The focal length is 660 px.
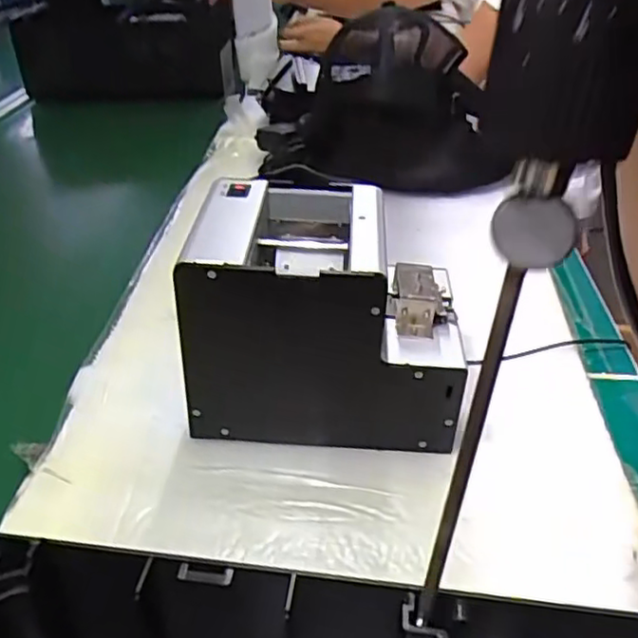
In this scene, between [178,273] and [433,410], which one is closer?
[178,273]

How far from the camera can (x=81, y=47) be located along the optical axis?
47.46 inches

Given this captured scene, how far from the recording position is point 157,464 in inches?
17.41

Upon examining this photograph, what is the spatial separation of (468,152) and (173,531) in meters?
0.571

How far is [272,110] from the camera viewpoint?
0.975 metres

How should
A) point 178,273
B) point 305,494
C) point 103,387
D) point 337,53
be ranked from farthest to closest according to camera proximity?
point 337,53, point 103,387, point 305,494, point 178,273

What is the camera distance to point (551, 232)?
15.2 cm

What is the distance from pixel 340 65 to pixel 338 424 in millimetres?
763

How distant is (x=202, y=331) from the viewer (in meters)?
0.409

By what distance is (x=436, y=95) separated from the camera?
2.487 ft

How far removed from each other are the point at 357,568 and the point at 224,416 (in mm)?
133

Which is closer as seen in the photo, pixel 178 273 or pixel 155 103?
pixel 178 273

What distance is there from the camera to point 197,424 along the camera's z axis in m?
0.450

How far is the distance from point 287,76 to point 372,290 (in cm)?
74.1

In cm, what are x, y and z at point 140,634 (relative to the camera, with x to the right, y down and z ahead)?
(-8.0, 14.2, 29.9)

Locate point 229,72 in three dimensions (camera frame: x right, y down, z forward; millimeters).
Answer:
(-167, -458, 1233)

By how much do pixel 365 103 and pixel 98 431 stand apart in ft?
1.572

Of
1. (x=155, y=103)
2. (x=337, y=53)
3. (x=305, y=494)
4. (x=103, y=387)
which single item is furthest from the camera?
(x=155, y=103)

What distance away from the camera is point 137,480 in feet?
1.412

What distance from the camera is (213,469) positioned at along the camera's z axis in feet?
1.442

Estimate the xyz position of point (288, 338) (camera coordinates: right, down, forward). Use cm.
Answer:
(-1.9, 1.2, 40.8)

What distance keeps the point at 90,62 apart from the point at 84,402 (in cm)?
93.1

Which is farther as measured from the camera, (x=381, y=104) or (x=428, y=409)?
(x=381, y=104)
